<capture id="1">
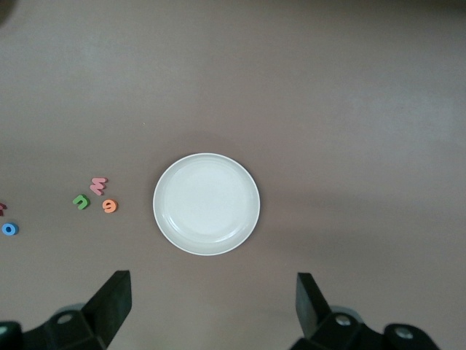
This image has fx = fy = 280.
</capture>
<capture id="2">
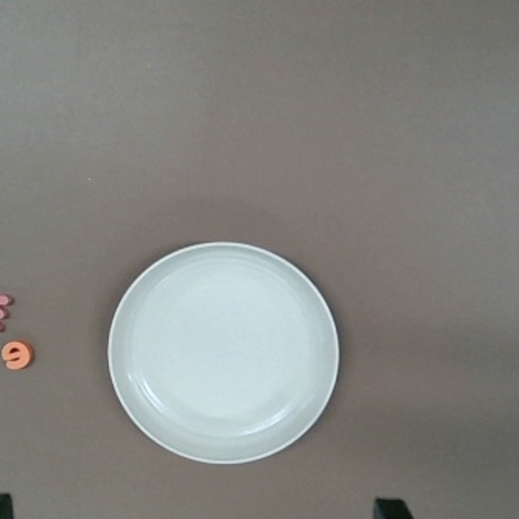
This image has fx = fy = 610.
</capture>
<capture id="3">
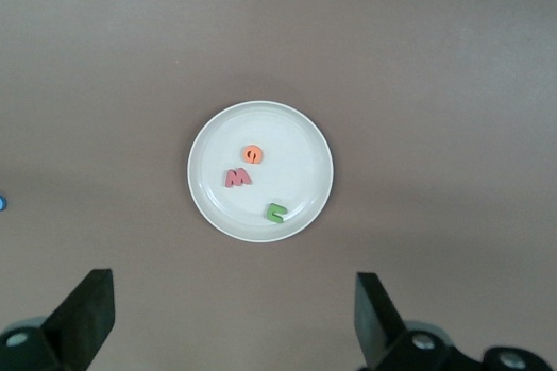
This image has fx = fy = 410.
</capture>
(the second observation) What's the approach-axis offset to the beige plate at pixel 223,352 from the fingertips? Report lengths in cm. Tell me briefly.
Estimated 38.0 centimetres.
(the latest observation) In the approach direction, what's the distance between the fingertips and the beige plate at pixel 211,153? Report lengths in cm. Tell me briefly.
41.4 centimetres from the fingertips.
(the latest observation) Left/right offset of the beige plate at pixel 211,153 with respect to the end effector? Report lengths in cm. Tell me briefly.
Probably 6.1 centimetres left.
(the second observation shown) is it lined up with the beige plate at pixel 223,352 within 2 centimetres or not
nope
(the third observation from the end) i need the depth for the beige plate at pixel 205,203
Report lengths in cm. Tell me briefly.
I'd estimate 54.5 centimetres.
